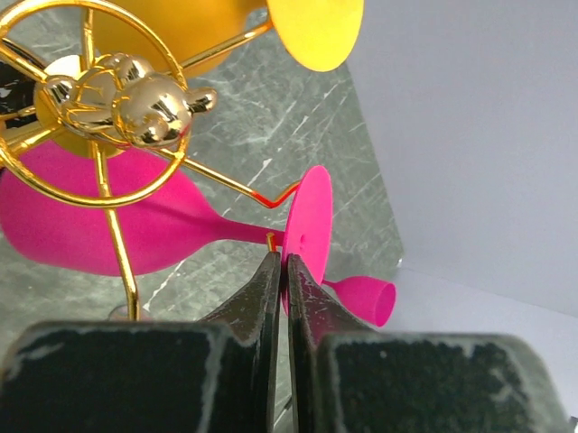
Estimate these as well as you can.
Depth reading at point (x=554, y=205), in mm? roughly 652mm
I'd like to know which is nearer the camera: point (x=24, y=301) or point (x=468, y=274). point (x=24, y=301)
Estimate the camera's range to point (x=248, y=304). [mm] roughly 91mm
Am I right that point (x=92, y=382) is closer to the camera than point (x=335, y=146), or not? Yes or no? yes
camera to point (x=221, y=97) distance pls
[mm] roughly 492mm
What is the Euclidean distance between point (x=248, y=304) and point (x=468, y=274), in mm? roughly 1000mm
